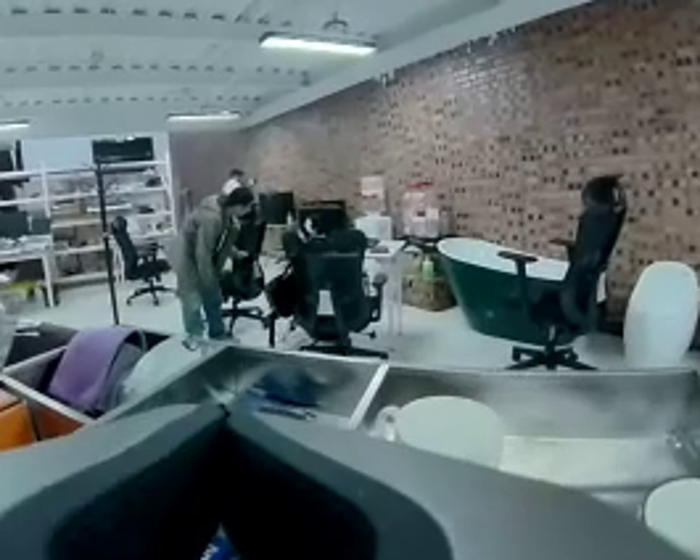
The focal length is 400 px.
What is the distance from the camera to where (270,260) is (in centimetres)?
494.7

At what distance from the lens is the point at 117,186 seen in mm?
4193

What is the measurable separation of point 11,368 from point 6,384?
0.199 ft

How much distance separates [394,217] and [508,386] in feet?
13.347

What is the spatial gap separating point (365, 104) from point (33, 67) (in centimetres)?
380.5

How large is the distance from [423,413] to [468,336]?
9.920 feet

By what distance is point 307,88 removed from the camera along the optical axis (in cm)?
462.8

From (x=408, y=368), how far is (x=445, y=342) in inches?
110.71

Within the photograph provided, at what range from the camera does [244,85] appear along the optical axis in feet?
14.047

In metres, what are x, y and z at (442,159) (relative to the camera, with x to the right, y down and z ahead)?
(0.924, -1.128, 3.830)

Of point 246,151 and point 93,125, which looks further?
point 246,151

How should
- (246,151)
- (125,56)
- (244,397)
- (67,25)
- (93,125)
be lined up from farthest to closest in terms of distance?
(246,151) → (93,125) → (125,56) → (67,25) → (244,397)

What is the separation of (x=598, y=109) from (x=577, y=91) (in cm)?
21.4

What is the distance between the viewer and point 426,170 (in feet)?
13.075

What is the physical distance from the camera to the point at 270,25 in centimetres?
323.6

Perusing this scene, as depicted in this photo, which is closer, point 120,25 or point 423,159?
point 120,25

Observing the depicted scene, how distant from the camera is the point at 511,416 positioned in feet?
1.386

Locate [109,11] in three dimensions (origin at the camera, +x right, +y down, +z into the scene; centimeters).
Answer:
(-182.0, -214.3, 232.2)

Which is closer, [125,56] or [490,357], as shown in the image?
[490,357]

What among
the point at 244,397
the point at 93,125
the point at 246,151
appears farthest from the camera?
the point at 246,151

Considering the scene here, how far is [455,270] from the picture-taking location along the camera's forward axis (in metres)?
3.252

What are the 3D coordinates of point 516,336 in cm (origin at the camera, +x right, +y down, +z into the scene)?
(122.8, 42.8, 302.1)

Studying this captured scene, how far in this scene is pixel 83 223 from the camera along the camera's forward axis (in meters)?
4.215
